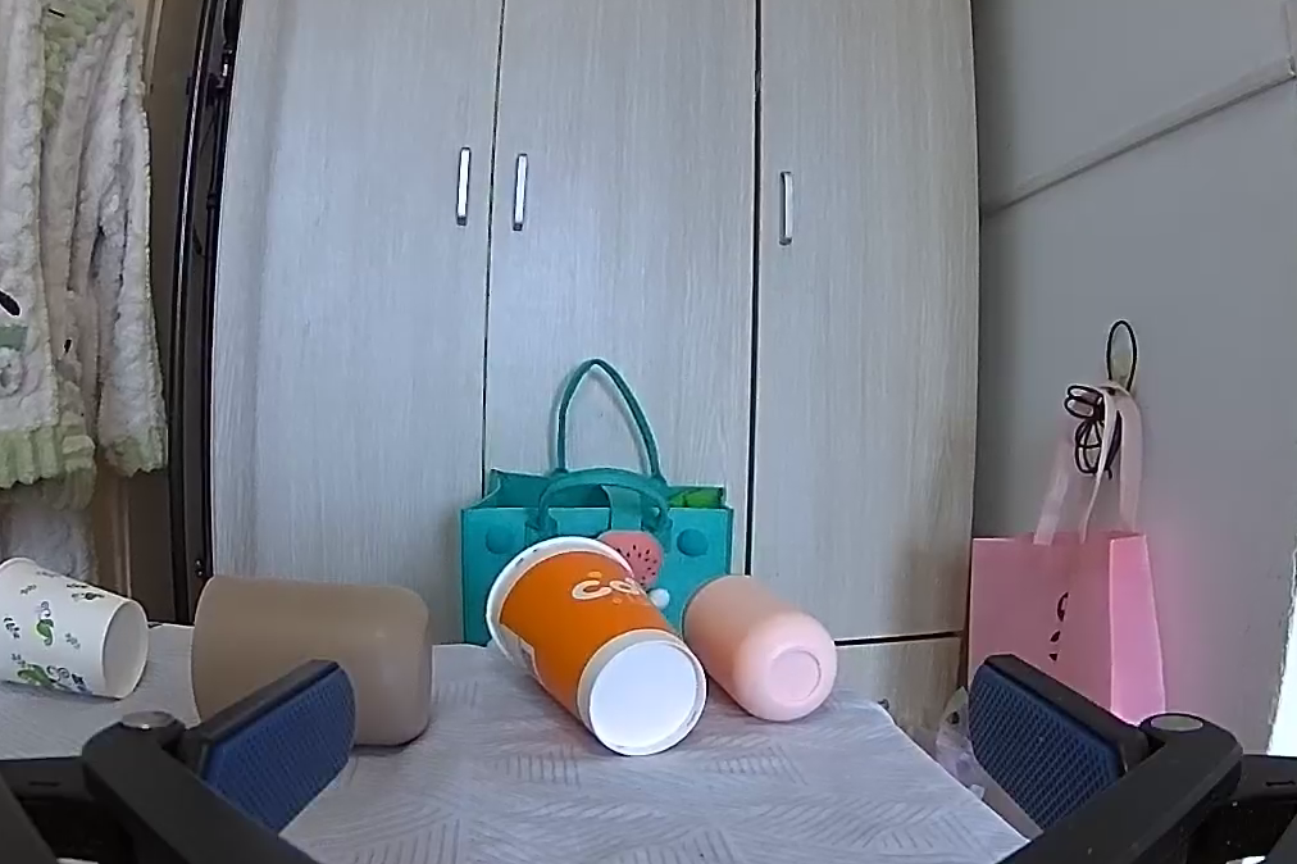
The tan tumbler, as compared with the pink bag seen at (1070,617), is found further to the left in the image.
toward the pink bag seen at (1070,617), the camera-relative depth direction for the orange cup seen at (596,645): farther
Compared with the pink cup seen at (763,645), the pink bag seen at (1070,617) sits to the right in the photo.
